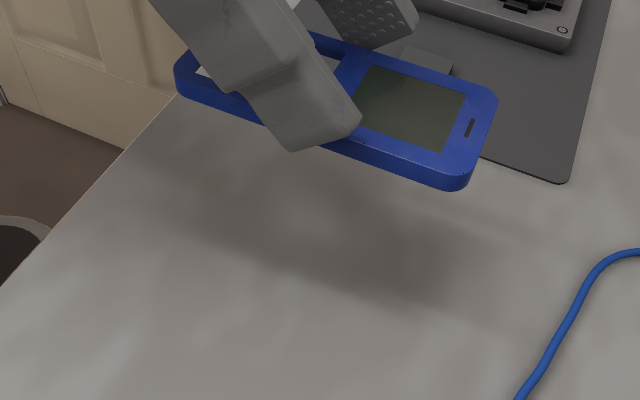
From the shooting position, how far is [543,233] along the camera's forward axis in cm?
30.1

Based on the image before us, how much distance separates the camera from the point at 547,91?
0.366m

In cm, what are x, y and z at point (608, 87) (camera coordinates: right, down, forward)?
(18.4, -7.2, 37.6)

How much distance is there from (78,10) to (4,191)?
17.68 inches

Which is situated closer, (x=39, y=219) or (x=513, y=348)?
(x=513, y=348)

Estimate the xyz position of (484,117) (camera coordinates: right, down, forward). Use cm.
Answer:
(5.6, -2.8, 20.1)

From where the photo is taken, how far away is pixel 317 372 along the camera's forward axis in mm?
248

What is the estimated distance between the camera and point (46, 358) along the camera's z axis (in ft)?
0.800

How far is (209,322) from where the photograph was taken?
0.848 ft

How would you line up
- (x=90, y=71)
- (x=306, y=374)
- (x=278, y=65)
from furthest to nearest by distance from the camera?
(x=90, y=71) → (x=306, y=374) → (x=278, y=65)

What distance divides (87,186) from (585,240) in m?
1.191

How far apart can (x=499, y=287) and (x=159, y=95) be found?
0.995 meters

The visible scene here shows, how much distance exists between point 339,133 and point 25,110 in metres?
1.455

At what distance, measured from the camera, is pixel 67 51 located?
3.904ft

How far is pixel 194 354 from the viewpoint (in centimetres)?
24.9

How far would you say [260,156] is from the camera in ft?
1.049

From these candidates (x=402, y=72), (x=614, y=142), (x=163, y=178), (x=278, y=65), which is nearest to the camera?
(x=278, y=65)

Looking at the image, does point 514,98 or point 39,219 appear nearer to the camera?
point 514,98

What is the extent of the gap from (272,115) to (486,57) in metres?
0.246

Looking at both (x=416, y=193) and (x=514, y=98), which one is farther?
(x=514, y=98)

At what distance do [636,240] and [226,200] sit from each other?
0.693 feet

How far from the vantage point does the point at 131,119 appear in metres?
1.258

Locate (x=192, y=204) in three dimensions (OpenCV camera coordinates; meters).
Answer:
(-0.064, 0.002, 0.297)
